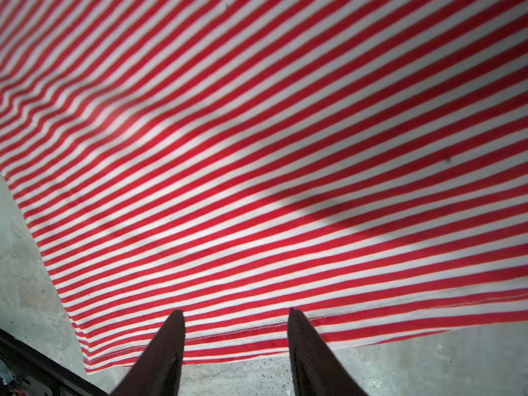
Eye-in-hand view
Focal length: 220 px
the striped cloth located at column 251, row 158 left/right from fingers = right 1.2 cm
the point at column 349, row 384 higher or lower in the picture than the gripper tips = lower
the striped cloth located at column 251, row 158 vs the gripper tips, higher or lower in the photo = higher
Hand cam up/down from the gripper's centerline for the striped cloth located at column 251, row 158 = up
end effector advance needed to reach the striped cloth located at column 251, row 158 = 7.2 cm
